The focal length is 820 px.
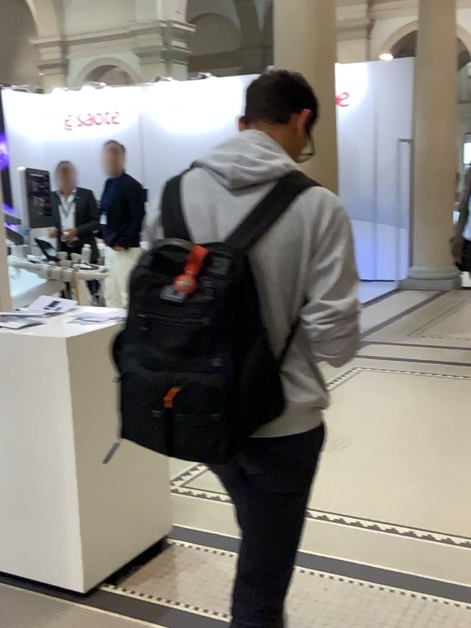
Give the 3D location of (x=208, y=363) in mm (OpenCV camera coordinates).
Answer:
(-53, 100, 1637)

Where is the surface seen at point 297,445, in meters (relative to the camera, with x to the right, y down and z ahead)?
(0.14, 0.29, 1.82)

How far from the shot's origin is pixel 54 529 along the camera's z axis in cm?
304

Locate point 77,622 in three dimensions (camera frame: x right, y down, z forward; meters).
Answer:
(-0.55, 1.08, 2.84)

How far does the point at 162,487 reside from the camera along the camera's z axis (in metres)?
3.45

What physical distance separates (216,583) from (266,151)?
1903 mm

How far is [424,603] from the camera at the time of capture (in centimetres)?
290

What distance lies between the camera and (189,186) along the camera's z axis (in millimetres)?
1819

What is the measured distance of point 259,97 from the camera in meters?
1.95

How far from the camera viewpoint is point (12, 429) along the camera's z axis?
3049mm

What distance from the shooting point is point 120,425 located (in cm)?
172

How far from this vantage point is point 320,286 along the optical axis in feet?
5.68

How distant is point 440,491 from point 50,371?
80.4 inches

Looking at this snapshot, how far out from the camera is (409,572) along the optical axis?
10.3 feet
